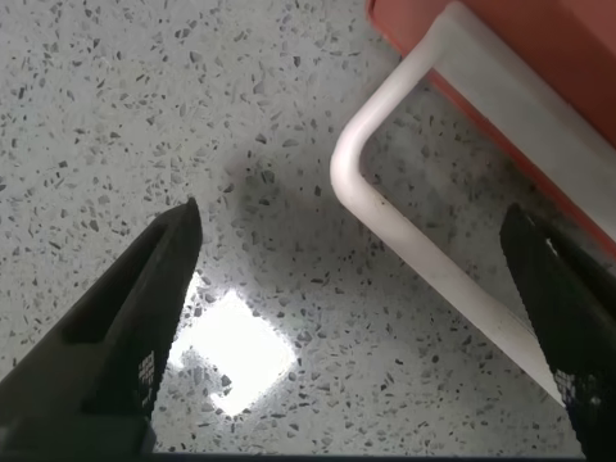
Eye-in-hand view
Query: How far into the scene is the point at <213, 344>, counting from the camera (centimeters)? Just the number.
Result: 16.5
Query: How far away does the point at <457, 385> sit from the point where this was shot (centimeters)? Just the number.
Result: 16.3
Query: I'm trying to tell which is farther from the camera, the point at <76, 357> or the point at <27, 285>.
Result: point at <27, 285>
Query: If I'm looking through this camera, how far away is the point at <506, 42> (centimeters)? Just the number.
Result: 9.6
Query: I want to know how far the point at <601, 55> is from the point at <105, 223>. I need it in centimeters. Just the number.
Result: 16.1
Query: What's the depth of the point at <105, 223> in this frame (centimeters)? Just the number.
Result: 16.2
